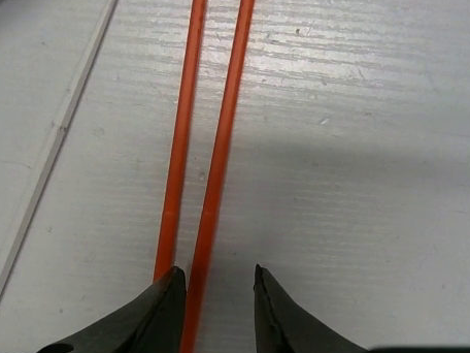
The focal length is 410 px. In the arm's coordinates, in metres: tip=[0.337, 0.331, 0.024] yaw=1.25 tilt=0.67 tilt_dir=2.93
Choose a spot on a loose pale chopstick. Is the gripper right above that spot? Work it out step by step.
Loose pale chopstick: pixel (43, 175)
Going straight down, the gripper lands at: (222, 270)
Error right in the picture ~ -0.068 m
Error up in the picture ~ 0.035 m
Picture right, in the arm's axes = (cos(yaw), sin(yaw)) = (cos(1.25), sin(1.25)) = (0.315, 0.949)
Picture up, in the arm's axes = (-sin(yaw), cos(yaw)) = (-0.949, 0.315)
Move = error right * picture right + error up * picture up = -0.068 * (0.315, 0.949) + 0.035 * (-0.949, 0.315) = (-0.055, -0.054) m
Goal = tip + move = (0.337, 0.331) + (-0.055, -0.054) = (0.282, 0.277) m
Length of the move = sqrt((-0.055)**2 + (-0.054)**2) = 0.077 m
Lined up (within 0.02 m)? 0.077 >= 0.02, so no
